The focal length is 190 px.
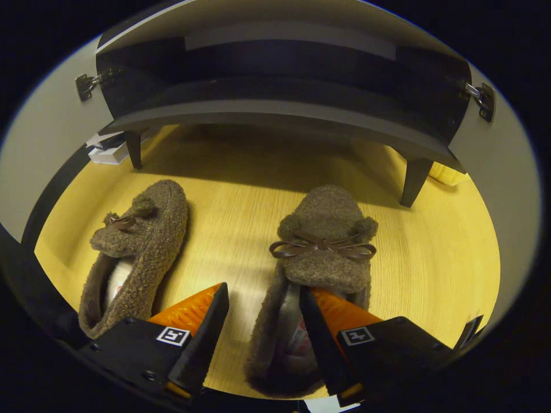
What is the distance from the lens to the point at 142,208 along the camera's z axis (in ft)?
0.43

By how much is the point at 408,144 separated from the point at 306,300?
0.583 ft

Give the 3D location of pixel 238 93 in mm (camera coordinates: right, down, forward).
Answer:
(-44, -162, 186)

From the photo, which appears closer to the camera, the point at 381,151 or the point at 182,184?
the point at 182,184

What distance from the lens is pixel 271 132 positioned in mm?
337

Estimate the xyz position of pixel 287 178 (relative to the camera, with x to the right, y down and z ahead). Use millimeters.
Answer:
(17, -44, 255)

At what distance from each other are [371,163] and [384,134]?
17.8 cm

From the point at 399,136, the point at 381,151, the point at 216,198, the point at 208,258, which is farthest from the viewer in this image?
the point at 381,151

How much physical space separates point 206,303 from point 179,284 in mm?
72

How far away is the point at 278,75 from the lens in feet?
0.89

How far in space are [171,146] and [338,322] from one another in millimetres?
393

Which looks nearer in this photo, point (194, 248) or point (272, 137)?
point (194, 248)

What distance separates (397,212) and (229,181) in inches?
9.70

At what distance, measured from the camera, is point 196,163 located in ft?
0.89

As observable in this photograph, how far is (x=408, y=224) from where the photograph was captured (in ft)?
0.70

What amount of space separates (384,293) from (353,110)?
223mm

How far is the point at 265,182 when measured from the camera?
250 mm

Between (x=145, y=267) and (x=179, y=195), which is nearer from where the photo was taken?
(x=145, y=267)

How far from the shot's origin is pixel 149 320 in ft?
0.23

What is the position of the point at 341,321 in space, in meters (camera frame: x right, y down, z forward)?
(0.039, 0.073, 0.080)

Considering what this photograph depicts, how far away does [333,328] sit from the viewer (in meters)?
0.07

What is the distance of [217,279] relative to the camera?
0.16m

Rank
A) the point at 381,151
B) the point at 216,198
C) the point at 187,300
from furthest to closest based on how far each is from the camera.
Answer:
the point at 381,151 > the point at 216,198 > the point at 187,300
